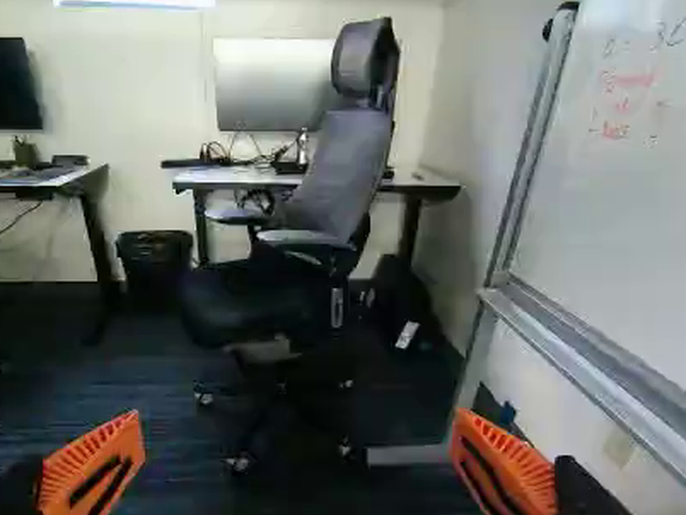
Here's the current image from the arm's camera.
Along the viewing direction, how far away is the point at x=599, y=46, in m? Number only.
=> 0.82
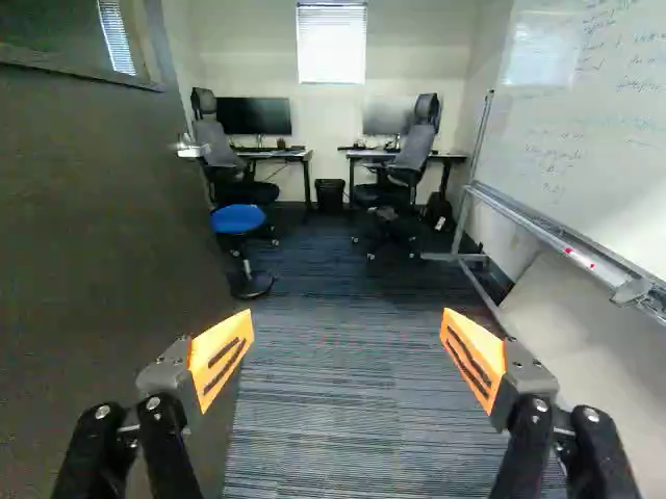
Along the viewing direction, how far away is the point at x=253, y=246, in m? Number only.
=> 2.36
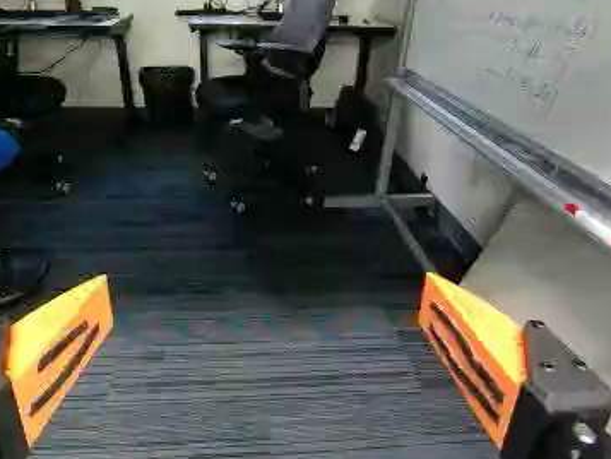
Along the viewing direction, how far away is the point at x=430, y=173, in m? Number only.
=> 2.14
